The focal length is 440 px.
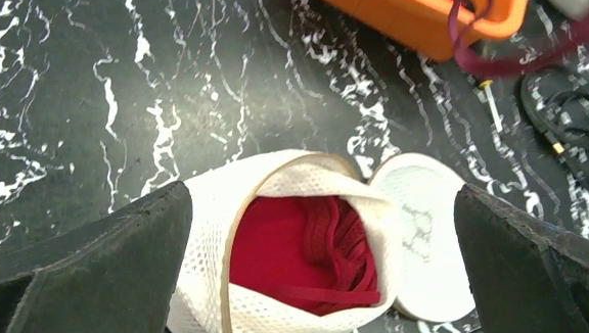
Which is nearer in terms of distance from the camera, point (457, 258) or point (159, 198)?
point (159, 198)

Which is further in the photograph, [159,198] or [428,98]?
[428,98]

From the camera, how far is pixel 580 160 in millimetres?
530

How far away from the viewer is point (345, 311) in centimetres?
29.4

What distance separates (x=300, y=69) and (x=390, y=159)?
13.8cm

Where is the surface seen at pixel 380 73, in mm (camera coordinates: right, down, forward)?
(101, -108, 502)

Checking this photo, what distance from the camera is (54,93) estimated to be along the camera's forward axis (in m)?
0.398

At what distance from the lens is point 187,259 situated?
0.840 feet

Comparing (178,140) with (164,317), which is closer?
(164,317)

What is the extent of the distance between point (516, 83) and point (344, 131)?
0.885 ft

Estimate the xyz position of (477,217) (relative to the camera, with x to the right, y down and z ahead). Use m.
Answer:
(0.053, 0.015, 0.124)

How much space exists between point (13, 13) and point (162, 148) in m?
0.187

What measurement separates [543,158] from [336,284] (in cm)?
35.9

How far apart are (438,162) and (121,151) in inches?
12.17

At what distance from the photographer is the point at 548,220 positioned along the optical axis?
48.7 cm

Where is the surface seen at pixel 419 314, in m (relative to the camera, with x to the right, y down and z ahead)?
(0.110, 0.129, 0.386)

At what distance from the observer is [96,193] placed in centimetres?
37.7

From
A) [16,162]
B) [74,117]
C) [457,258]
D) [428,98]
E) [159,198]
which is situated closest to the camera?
[159,198]

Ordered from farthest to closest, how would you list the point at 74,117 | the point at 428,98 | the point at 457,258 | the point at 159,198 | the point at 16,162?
the point at 428,98 > the point at 457,258 > the point at 74,117 > the point at 16,162 > the point at 159,198

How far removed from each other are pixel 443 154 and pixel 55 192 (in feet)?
1.233

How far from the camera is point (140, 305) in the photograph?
0.115 meters

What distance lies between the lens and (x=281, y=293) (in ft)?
0.968

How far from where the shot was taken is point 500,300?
109mm
